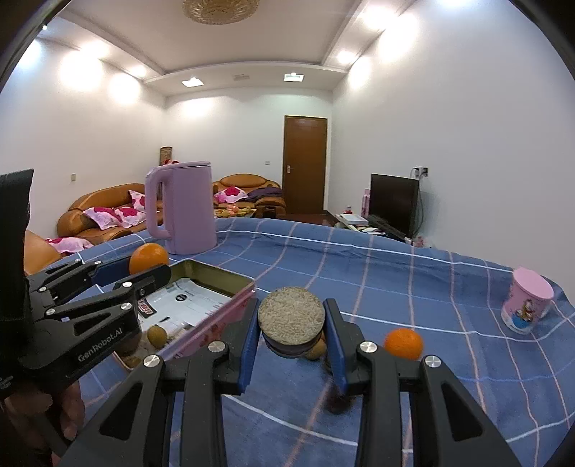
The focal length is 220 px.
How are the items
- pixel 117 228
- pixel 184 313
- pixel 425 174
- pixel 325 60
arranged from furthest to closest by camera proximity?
pixel 325 60
pixel 117 228
pixel 425 174
pixel 184 313

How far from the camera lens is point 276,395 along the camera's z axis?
170mm

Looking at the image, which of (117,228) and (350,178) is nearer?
(117,228)

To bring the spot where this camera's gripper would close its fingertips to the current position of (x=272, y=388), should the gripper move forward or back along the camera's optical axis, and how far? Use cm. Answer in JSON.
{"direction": "forward", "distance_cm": 4.9}

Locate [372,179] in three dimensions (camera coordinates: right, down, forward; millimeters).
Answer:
(823, -675, 2012)

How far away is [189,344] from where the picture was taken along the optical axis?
18.2 centimetres

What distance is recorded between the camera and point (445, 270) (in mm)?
344

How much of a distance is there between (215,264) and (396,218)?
63.82 inches

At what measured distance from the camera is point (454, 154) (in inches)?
41.22

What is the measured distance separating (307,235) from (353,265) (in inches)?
4.88

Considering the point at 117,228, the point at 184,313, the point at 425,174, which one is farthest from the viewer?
the point at 117,228

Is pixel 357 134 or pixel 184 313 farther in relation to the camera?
pixel 357 134

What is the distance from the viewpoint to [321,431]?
0.438 feet

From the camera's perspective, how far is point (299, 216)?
439.8 centimetres

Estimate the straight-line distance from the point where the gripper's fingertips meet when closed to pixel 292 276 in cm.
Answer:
27.2

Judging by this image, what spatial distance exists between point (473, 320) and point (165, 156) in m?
5.032

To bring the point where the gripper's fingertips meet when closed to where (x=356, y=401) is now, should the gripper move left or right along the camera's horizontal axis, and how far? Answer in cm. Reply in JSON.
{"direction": "right", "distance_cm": 6.0}

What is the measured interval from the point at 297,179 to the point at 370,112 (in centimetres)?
228.9

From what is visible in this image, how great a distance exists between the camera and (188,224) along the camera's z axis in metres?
0.469

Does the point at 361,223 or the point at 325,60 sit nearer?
the point at 361,223

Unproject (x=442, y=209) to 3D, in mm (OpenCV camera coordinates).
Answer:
(1059, -257, 1247)

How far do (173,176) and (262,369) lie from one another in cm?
42.1

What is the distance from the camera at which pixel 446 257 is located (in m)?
0.360

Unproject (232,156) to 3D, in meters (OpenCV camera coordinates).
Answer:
(-1.140, -1.800, 4.043)

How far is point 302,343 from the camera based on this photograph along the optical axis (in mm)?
95

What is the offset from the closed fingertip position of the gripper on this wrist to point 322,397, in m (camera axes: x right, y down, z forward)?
(0.029, 0.104, 0.040)

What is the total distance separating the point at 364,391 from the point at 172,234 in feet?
1.652
